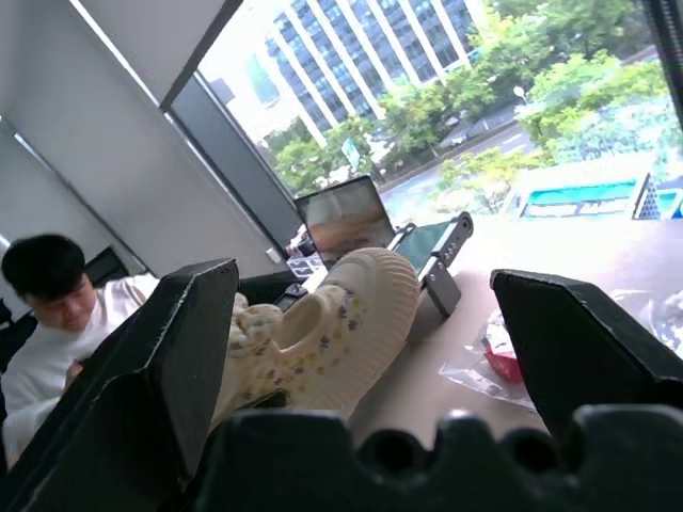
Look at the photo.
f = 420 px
[request] What distance is the spot at (582,340) from the camera at?
[reply] It's 7.0 centimetres away.
[request] What distance is the spot at (574,398) from the camera at?
[reply] It's 7.2 centimetres away.
[request] What distance is the spot at (442,386) from the camera at?
[reply] It's 43.6 centimetres away.
[request] What distance is the spot at (565,393) from the camera at?
[reply] It's 7.5 centimetres away.
